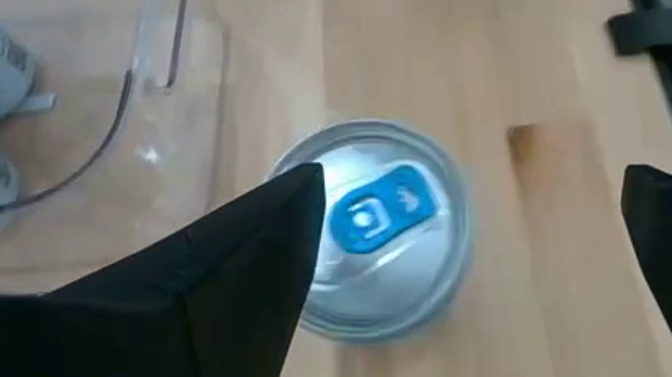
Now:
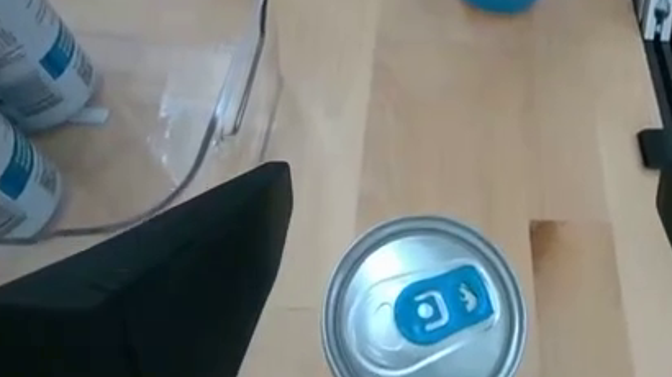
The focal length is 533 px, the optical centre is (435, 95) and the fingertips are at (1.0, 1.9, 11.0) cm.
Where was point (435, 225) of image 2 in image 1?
[366, 131]
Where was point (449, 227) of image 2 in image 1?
[383, 130]
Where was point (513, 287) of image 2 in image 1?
[457, 181]
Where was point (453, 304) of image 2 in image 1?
[392, 207]
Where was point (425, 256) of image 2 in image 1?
[358, 165]
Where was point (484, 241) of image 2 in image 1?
[422, 140]
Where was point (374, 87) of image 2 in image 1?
[326, 23]
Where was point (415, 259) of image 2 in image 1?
[348, 170]
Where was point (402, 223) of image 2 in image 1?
[331, 135]
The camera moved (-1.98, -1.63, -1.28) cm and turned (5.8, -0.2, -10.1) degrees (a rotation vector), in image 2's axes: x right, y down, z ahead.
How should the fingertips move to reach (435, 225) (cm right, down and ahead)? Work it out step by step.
In image 1: (366, 131)
Lens distortion: small
Without the rotation = (366, 131) rotated by (-5.8, 0.2, 10.1) degrees = (357, 173)
Shift in x = 357 - 435 = -78 px
Pixels from centre = 357 - 435 = -78 px
Depth = (focal length * move right - pixels from centre * move ahead) / shift = (533 * (-1.98) - (-78) * (-1.28)) / (-78) = (-1055.34 - 99.84) / (-78) = -1155.18 / (-78) = 14.8 cm
Right of the camera = (x - centre x) * depth / focal length = (435 - 435) * 14.8 / 533 = 0.0 cm
Down from the camera = (y - centre y) * depth / focal length = (225 - 95) * 14.8 / 533 = 3.6 cm
Offset = (right, down, depth) - fingertips = (0.0, 3.6, 14.8) - (1.0, 1.9, 11.0) = (-1.0, 1.7, 3.8) cm
Between the fingers? no
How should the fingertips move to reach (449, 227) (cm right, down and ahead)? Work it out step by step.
In image 1: (383, 130)
Lens distortion: small
Without the rotation = (383, 130) rotated by (-5.8, 0.2, 10.1) degrees = (374, 175)
Shift in x = 374 - 449 = -75 px
Pixels from centre = 374 - 435 = -61 px
Depth = (focal length * move right - pixels from centre * move ahead) / shift = (533 * (-1.98) - (-61) * (-1.28)) / (-75) = (-1055.34 - 78.08) / (-75) = -1133.42 / (-75) = 15.1 cm
Right of the camera = (x - centre x) * depth / focal length = (449 - 435) * 15.1 / 533 = 0.4 cm
Down from the camera = (y - centre y) * depth / focal length = (227 - 95) * 15.1 / 533 = 3.7 cm
Offset = (right, down, depth) - fingertips = (0.4, 3.7, 15.1) - (1.0, 1.9, 11.0) = (-0.6, 1.8, 4.1) cm
Between the fingers? no
